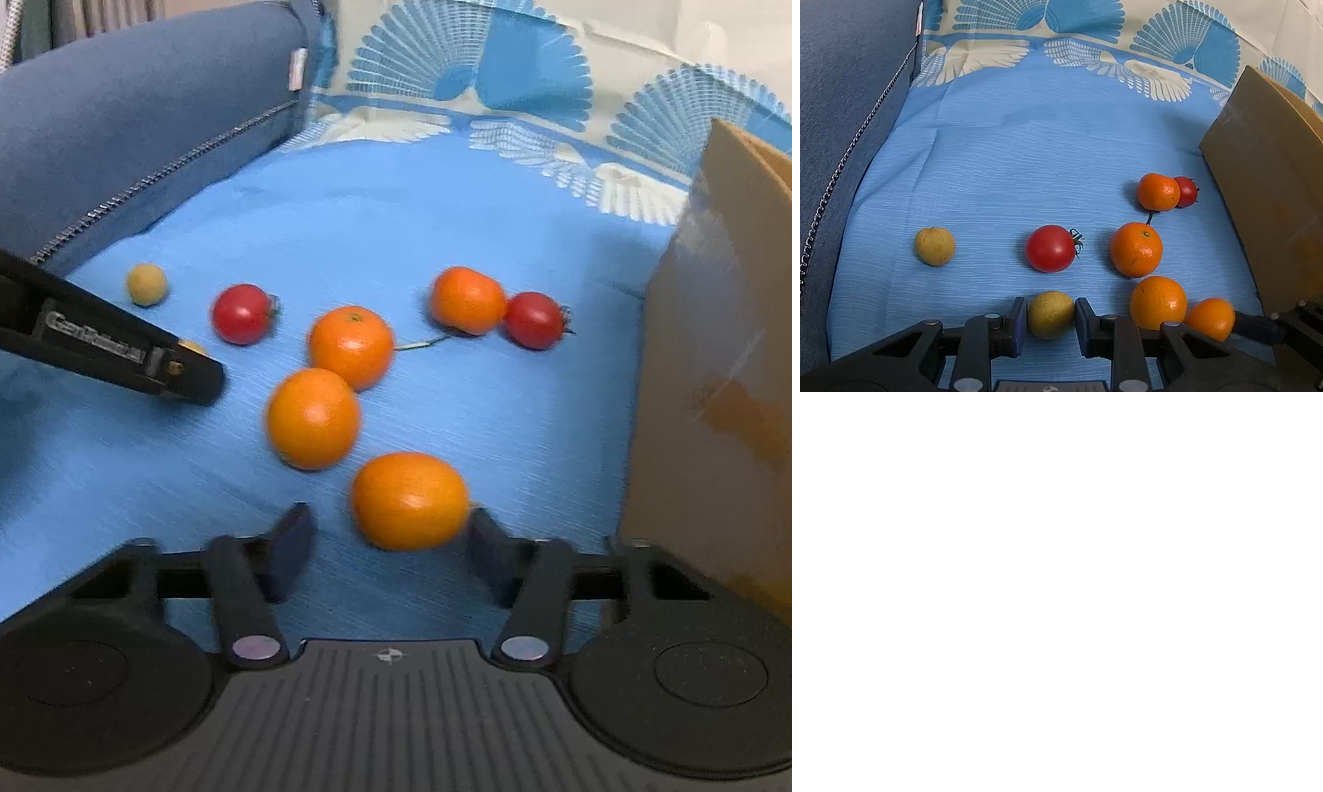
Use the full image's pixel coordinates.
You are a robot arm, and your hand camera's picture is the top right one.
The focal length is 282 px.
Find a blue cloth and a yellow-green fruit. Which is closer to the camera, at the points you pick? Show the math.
Blue cloth: at (1003, 153), depth ≈ 23.8 cm
Yellow-green fruit: at (1050, 314), depth ≈ 13.8 cm
Depths: 13.8 < 23.8
Closer to the camera: yellow-green fruit
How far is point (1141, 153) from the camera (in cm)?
28.2
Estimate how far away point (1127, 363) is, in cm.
7.0
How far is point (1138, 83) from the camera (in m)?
0.362
